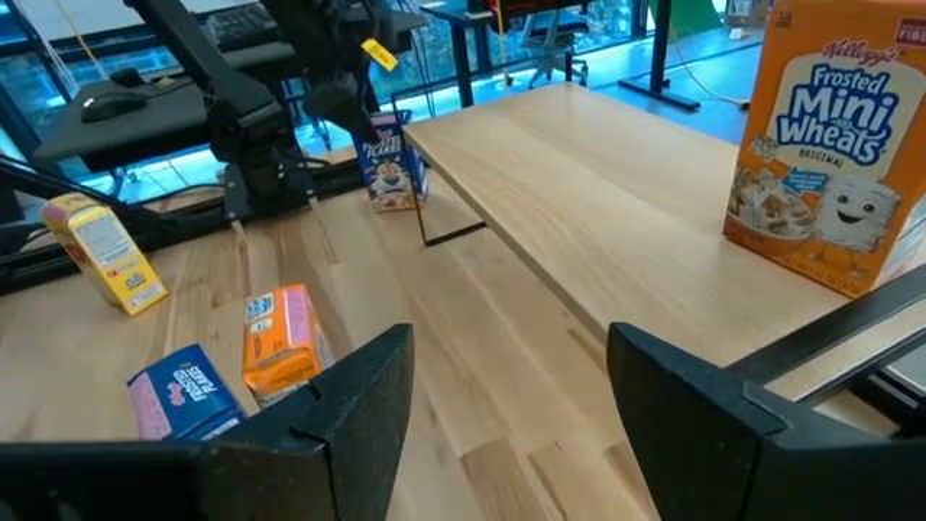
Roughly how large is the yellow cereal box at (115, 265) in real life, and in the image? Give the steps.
Physical size: about 13.9 cm
Edges: (62, 196), (147, 307)
Size in pixels = sqrt((147 - 62)^2 + (307 - 196)^2) = 140 px
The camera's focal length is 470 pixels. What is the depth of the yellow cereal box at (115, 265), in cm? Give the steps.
Depth = focal length * physical size / size in pixels = 470 * 13.9 / 140 = 46.7 cm
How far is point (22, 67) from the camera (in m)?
2.690
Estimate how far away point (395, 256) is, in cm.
55.1
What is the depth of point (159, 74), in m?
1.202
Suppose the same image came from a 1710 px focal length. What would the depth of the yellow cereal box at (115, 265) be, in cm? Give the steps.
Depth = focal length * physical size / size in pixels = 1710 * 13.9 / 140 = 169.8 cm
